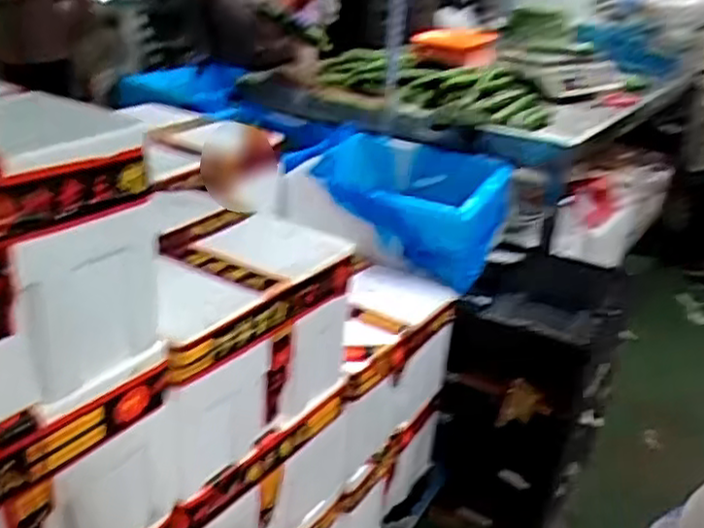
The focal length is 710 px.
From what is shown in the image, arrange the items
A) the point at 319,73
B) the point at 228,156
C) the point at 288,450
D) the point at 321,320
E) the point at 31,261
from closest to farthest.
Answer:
the point at 31,261, the point at 288,450, the point at 321,320, the point at 228,156, the point at 319,73

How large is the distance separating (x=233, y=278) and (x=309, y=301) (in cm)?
10.8

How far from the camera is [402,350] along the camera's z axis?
1269mm

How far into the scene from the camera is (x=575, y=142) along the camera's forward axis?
161.3 cm

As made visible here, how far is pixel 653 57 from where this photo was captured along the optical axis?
83.40 inches

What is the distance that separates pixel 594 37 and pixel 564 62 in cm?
30.6

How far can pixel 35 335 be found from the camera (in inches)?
24.38

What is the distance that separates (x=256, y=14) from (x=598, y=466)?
1567mm

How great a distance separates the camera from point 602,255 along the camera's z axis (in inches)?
81.06

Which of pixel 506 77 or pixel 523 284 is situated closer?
pixel 523 284

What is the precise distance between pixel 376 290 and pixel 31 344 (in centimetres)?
86.2

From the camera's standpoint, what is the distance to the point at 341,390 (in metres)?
1.16

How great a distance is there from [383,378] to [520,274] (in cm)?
49.0

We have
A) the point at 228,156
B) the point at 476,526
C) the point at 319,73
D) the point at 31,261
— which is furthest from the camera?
the point at 319,73

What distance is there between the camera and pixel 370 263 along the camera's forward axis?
1.44 meters

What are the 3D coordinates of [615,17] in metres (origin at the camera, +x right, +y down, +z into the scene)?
(0.855, -0.801, 2.339)

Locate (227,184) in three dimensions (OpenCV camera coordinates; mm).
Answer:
(-255, -162, 1438)

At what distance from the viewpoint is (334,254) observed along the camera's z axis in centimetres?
103.7

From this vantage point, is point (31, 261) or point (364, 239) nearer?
point (31, 261)

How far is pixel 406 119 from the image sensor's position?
1.72m

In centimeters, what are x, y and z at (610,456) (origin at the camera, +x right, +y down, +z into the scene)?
(70.6, 52.8, 196.7)

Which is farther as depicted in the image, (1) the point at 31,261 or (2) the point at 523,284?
(2) the point at 523,284

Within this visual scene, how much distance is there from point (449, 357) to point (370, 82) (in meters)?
0.77
